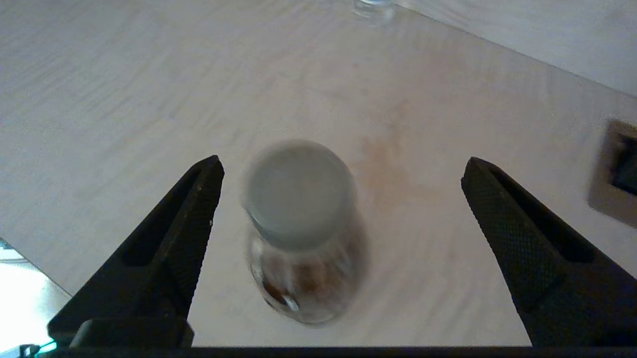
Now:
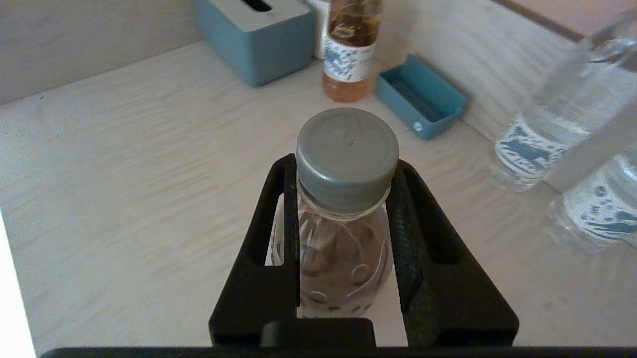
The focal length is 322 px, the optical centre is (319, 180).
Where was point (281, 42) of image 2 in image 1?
out of view
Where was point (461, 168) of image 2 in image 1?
out of view
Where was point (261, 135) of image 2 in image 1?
[108, 17]
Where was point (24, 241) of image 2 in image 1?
out of view
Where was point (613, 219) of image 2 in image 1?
out of view
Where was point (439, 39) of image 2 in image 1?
out of view
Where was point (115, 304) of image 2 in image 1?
[23, 163]
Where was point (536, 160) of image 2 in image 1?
out of view
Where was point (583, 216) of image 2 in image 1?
out of view
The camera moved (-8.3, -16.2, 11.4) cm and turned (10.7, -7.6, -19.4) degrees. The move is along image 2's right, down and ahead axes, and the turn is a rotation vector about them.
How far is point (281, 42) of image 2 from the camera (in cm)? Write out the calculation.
In image 1: out of view, so can't triangulate
Depth ≈ 43.3 cm
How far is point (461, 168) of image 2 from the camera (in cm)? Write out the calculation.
In image 1: out of view, so can't triangulate
Depth ≈ 39.3 cm
